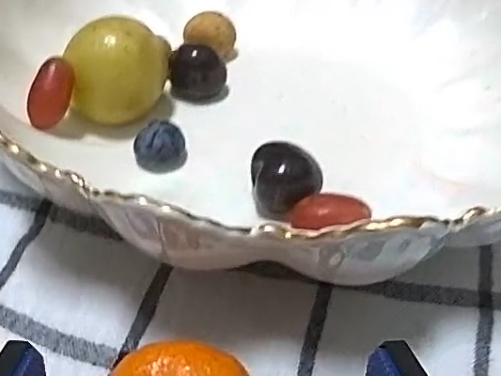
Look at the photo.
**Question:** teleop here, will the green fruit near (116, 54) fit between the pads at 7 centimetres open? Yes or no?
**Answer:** Yes

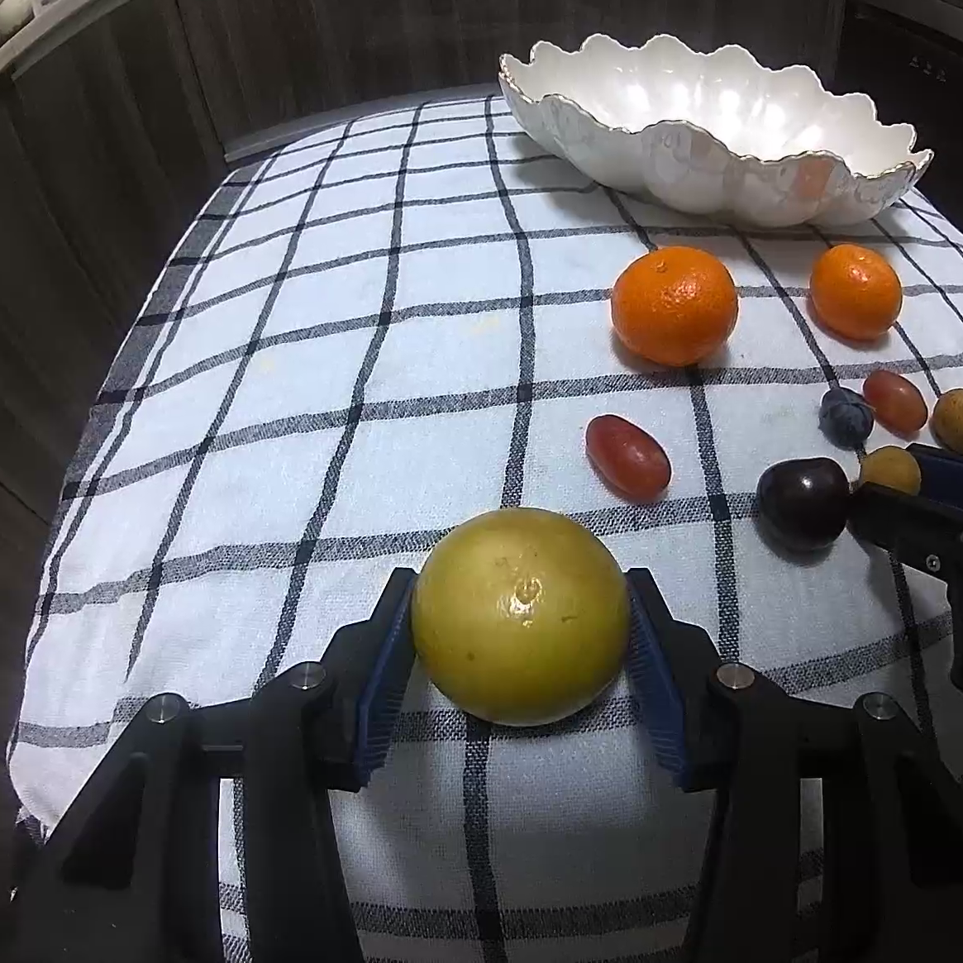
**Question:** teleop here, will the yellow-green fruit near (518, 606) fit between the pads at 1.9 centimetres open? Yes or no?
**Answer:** No

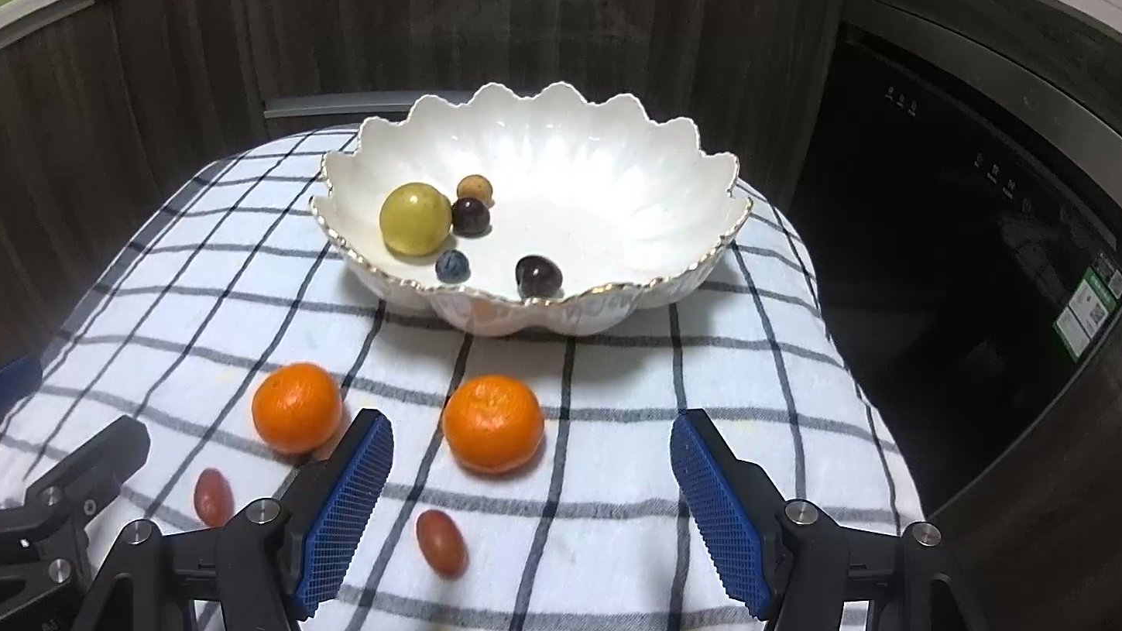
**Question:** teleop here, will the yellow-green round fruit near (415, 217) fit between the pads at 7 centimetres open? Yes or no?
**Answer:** Yes

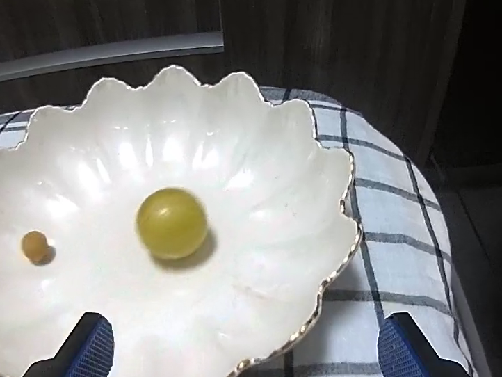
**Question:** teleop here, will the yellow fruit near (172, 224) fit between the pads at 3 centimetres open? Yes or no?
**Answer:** No

